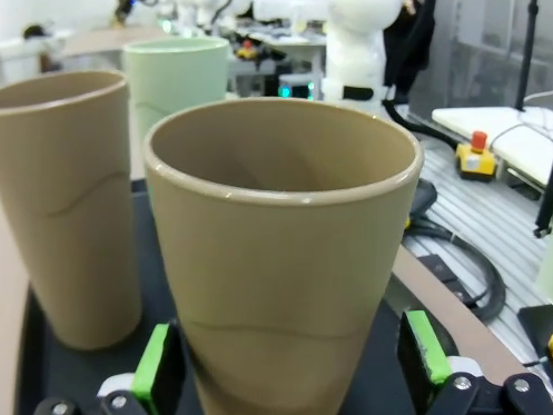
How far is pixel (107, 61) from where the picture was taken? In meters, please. 1.785 m.
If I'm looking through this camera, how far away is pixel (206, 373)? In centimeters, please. 13.5 cm.
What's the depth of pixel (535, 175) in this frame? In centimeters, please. 73.1 cm.
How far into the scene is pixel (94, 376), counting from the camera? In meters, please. 0.213 m.
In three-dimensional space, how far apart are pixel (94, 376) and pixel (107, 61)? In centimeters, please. 191.0 cm.
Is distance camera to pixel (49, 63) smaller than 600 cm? Yep.
